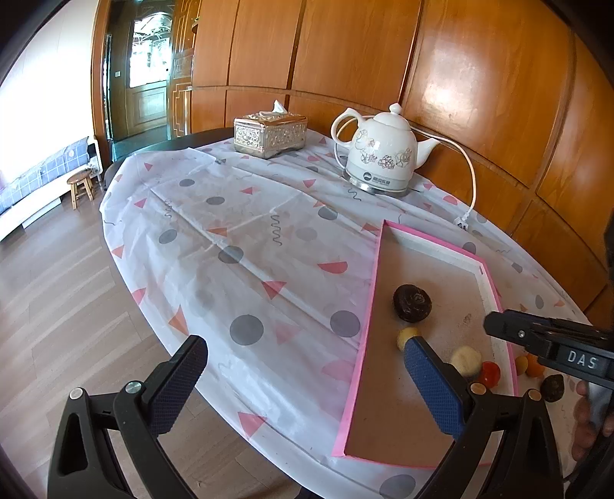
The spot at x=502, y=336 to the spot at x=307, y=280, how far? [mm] Estimated: 202 millimetres.
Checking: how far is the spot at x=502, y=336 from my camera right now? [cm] Maybe 12.2 centimetres.
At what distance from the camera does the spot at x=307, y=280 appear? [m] 0.261 metres, roughly.
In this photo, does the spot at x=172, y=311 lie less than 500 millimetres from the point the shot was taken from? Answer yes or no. Yes.
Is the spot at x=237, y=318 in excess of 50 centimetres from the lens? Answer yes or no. No.
